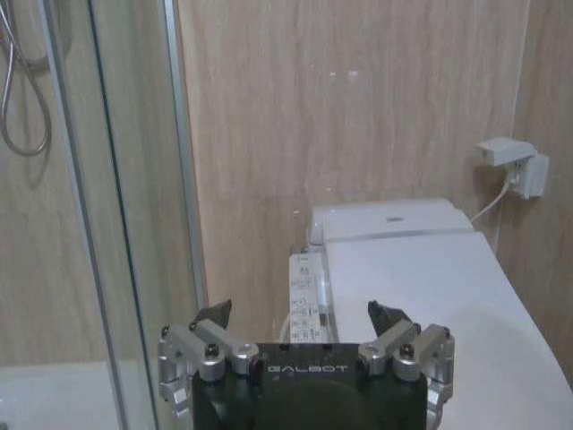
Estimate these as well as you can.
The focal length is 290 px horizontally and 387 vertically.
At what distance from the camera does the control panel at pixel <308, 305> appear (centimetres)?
about 64.7 centimetres

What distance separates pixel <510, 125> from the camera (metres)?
about 0.946 metres

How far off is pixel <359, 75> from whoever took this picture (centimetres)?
about 92.0 centimetres

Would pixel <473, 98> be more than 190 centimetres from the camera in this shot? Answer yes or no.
no

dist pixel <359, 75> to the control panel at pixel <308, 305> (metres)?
about 0.586 metres

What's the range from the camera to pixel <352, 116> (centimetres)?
about 94.1 centimetres

